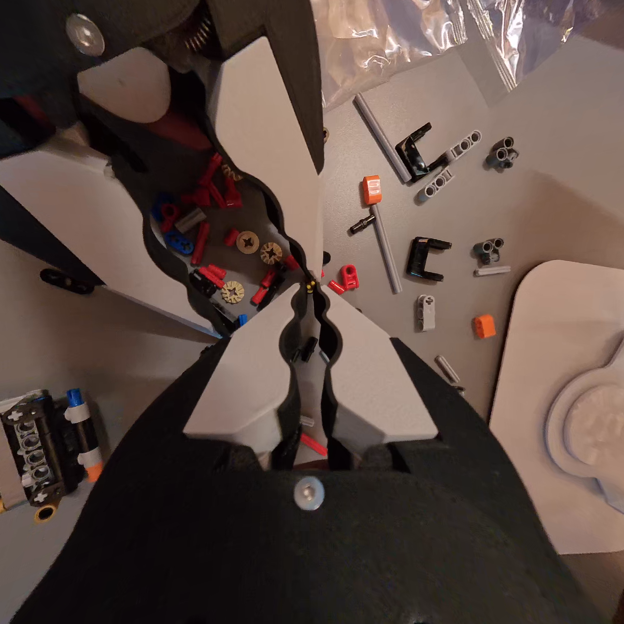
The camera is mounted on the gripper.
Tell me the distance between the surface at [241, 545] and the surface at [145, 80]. 12.0 cm
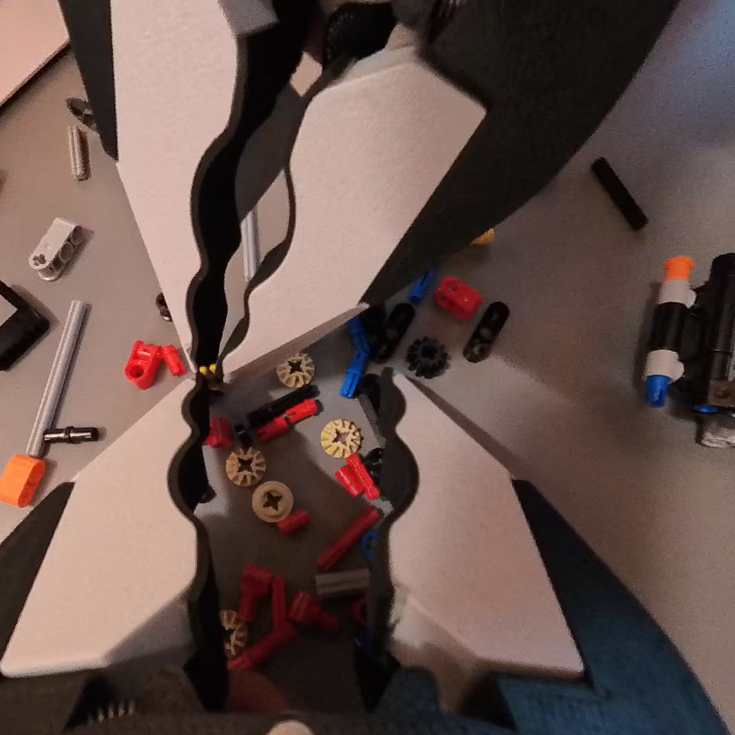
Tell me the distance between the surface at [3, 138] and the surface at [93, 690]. 21.3 cm
